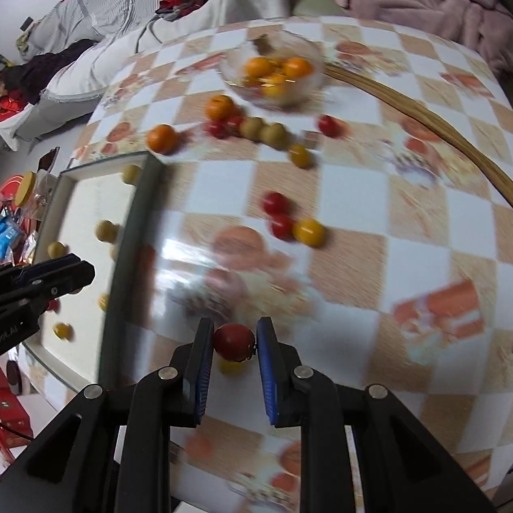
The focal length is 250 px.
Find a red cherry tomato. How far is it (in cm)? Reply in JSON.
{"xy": [234, 342], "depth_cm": 11.3}
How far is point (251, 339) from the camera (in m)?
0.117
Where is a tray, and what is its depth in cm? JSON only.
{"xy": [90, 194], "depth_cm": 31.5}
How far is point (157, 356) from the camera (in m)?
0.229
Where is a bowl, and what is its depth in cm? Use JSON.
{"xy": [285, 92], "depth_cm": 20.5}
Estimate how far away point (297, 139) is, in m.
0.228
